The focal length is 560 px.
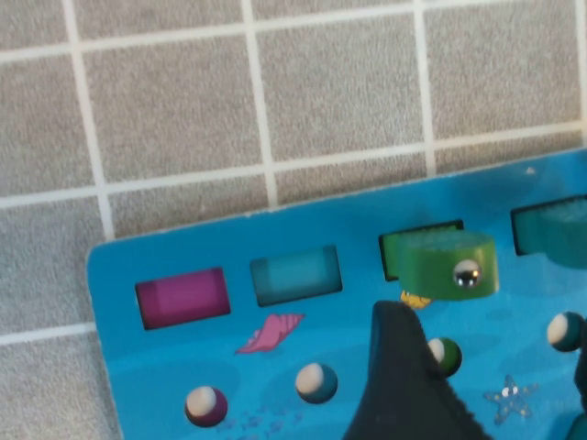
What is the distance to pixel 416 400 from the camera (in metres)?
0.07

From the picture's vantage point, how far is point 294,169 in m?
0.16

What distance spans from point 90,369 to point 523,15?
163 millimetres

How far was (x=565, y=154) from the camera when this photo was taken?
0.16m

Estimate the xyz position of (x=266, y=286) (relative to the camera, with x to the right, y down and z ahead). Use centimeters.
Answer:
(-0.8, 1.7, 16.2)

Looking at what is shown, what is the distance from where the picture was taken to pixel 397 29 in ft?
0.53

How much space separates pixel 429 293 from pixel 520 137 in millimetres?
64

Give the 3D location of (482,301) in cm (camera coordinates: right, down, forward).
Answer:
(5.5, 2.2, 16.5)

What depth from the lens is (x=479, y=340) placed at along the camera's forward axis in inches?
6.54

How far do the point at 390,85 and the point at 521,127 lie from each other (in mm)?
41

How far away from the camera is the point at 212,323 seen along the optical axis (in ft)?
0.53

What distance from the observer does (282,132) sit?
0.16 metres

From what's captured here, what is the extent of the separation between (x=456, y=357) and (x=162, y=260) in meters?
0.09

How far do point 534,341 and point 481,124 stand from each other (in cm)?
6.7

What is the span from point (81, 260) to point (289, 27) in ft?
0.29

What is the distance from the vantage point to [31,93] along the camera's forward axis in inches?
6.16

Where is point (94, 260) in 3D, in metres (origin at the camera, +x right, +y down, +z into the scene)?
(-0.056, 0.010, 0.156)

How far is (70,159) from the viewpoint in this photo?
15.9 cm
